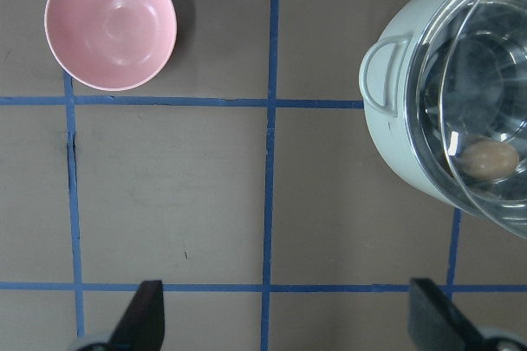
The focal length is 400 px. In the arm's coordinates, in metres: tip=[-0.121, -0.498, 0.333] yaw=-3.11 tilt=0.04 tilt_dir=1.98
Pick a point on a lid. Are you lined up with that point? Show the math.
Lid: at (484, 84)
Spot straight below the gripper: (258, 152)
Error right in the image ≈ 0.253 m
Error up in the image ≈ 0.081 m
Image right, in the arm's axes = (cos(yaw), sin(yaw)) = (cos(-3.11), sin(-3.11)) = (-1.000, -0.032)
Image up, in the arm's axes = (-sin(yaw), cos(yaw)) = (0.032, -1.000)
Move = error right · image right + error up · image up = 0.253 · (-1.000, -0.032) + 0.081 · (0.032, -1.000) = (-0.250, -0.089) m
Target = tip + move = (-0.121, -0.498) + (-0.250, -0.089) = (-0.371, -0.587) m
Distance to move = √((-0.250)² + (-0.089)²) = 0.265 m
Lined up (within 0.02 m)? 0.265 ≥ 0.02, so no
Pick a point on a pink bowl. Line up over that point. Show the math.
Pink bowl: at (109, 21)
Spot straight below the gripper: (258, 152)
Error right in the image ≈ -0.169 m
Error up in the image ≈ 0.154 m
Image right, in the arm's axes = (cos(yaw), sin(yaw)) = (cos(-3.11), sin(-3.11)) = (-1.000, -0.032)
Image up, in the arm's axes = (-sin(yaw), cos(yaw)) = (0.032, -1.000)
Move = error right · image right + error up · image up = -0.169 · (-1.000, -0.032) + 0.154 · (0.032, -1.000) = (0.174, -0.149) m
Target = tip + move = (-0.121, -0.498) + (0.174, -0.149) = (0.053, -0.647) m
Distance to move = √(0.174² + (-0.149)²) = 0.229 m
Lined up already (within 0.02 m)? 0.229 ≥ 0.02, so no
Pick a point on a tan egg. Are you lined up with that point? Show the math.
Tan egg: at (489, 159)
Spot straight below the gripper: (258, 152)
Error right in the image ≈ 0.242 m
Error up in the image ≈ 0.001 m
Image right, in the arm's axes = (cos(yaw), sin(yaw)) = (cos(-3.11), sin(-3.11)) = (-1.000, -0.032)
Image up, in the arm's axes = (-sin(yaw), cos(yaw)) = (0.032, -1.000)
Move = error right · image right + error up · image up = 0.242 · (-1.000, -0.032) + 0.001 · (0.032, -1.000) = (-0.242, -0.009) m
Target = tip + move = (-0.121, -0.498) + (-0.242, -0.009) = (-0.363, -0.507) m
Distance to move = √((-0.242)² + (-0.009)²) = 0.242 m
Lined up (within 0.02 m)? 0.242 ≥ 0.02, so no
